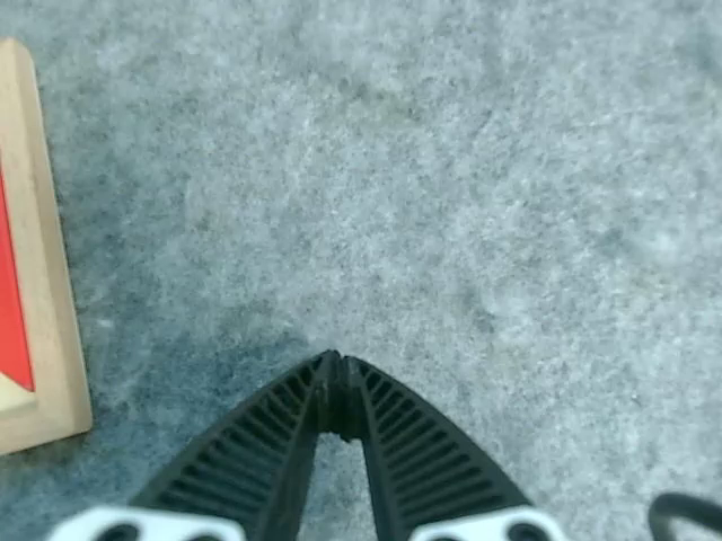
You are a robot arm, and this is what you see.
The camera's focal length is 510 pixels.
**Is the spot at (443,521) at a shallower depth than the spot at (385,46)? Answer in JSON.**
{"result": true}

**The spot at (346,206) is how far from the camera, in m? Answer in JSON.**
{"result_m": 0.143}

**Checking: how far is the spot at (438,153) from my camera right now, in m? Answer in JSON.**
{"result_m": 0.143}

